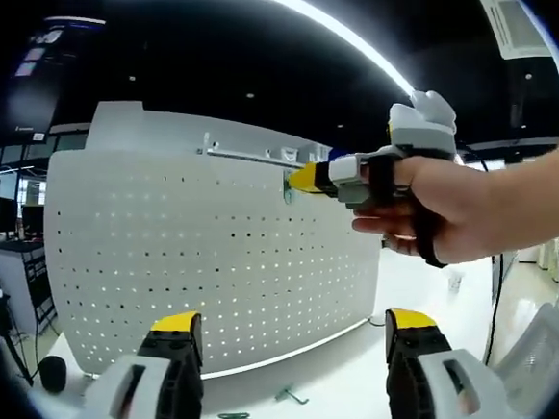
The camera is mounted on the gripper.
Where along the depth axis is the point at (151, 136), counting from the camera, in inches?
87.9 inches

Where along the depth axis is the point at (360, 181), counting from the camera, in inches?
6.5 inches

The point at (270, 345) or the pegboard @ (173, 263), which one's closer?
the pegboard @ (173, 263)

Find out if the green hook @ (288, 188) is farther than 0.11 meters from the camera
yes

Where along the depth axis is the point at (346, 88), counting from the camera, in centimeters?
227.4 centimeters

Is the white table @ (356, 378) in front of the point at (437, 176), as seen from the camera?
no

